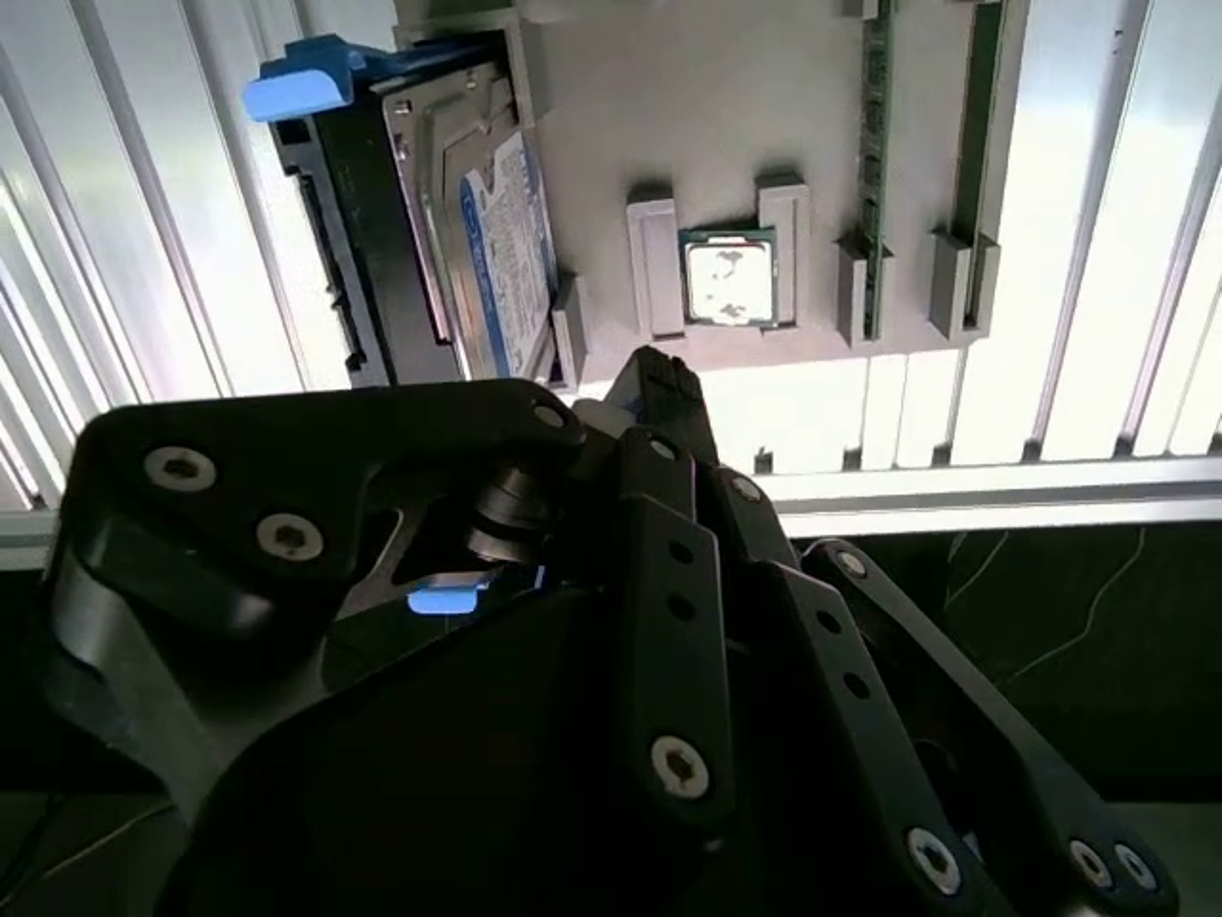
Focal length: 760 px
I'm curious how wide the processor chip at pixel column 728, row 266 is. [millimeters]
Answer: 32 millimeters
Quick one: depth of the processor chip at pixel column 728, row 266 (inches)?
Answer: 11.2 inches
